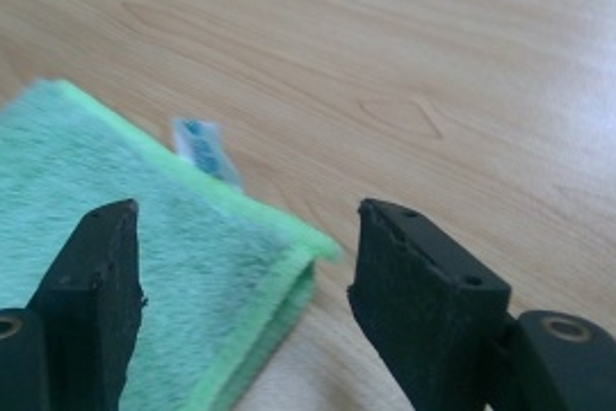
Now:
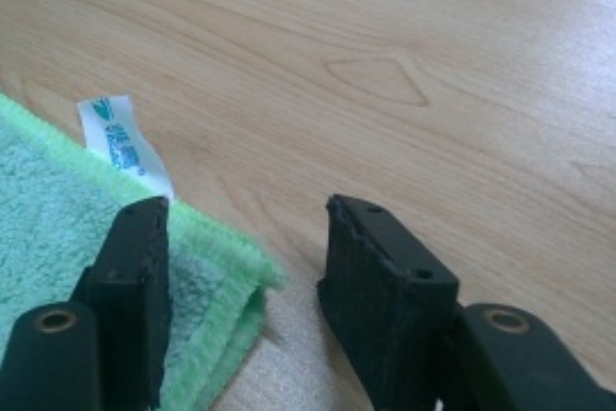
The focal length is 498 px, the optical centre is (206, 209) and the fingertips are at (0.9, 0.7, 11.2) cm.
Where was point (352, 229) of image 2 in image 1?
[390, 234]
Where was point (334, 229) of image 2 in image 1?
[366, 234]
